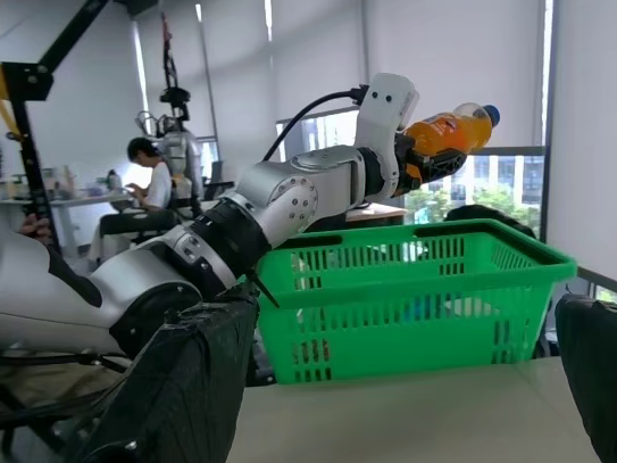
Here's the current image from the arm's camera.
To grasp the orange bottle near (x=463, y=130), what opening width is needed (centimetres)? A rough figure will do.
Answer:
4 centimetres
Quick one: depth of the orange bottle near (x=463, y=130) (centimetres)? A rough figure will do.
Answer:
46 centimetres
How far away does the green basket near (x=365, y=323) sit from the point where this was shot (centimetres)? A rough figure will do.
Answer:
52 centimetres
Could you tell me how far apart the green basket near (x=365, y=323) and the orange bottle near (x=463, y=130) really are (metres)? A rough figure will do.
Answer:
0.24 metres
